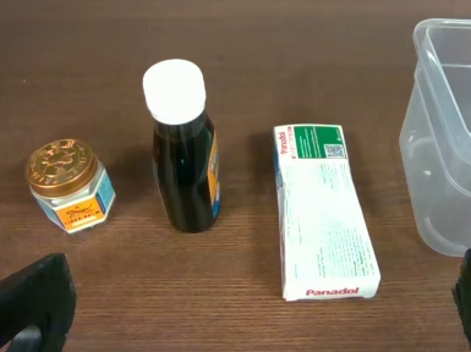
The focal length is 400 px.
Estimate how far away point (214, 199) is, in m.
0.25
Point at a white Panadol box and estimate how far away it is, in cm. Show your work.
Location: (323, 212)
Edge pixels: (279, 214), (360, 209)
Apparent size = √((360 − 279)² + (214 − 209)²) = 81 px
True size ≈ 5.0 cm
Depth = focal length × true size / apparent size = 400 × 5.0 / 81 = 24.7 cm
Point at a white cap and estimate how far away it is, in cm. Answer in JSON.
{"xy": [175, 92], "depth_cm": 19.4}
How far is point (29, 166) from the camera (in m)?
0.24
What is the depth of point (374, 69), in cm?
39.7
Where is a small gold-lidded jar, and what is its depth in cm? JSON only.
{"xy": [67, 186], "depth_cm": 22.8}
